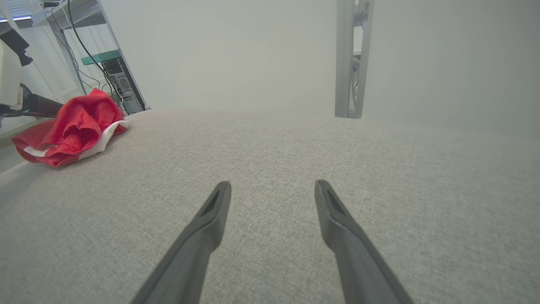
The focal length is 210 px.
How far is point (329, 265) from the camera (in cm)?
11.2
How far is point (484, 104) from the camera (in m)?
0.407
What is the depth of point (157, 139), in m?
0.302
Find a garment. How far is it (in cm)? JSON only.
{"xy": [70, 127], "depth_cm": 27.2}
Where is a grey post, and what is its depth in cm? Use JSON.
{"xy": [350, 59], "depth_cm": 49.5}
